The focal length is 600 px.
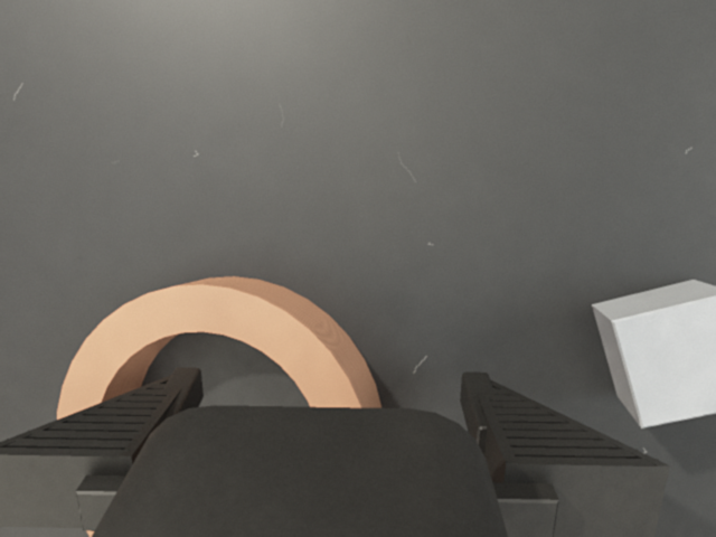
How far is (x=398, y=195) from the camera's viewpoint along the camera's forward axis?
189mm

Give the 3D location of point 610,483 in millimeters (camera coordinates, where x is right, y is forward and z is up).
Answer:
(55, 130, -47)

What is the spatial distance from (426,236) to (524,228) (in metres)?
0.030

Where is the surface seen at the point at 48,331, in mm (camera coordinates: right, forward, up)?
(-114, 220, -23)

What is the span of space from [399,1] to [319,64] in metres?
0.031

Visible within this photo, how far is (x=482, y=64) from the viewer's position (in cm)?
18.1

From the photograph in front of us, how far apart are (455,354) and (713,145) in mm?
96

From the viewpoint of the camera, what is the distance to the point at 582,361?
0.183m

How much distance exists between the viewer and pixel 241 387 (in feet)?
0.677

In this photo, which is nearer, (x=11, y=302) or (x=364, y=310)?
(x=364, y=310)

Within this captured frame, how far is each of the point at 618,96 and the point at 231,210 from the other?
4.94 inches

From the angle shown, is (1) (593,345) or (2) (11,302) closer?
(1) (593,345)

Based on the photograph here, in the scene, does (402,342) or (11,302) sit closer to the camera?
(402,342)

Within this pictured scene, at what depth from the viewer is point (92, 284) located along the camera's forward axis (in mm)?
214

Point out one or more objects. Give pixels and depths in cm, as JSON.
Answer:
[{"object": "block", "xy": [662, 351], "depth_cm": 15.0}]

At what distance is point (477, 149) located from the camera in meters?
0.183

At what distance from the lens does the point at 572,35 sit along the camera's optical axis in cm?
17.5

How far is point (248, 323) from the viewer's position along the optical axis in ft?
0.583
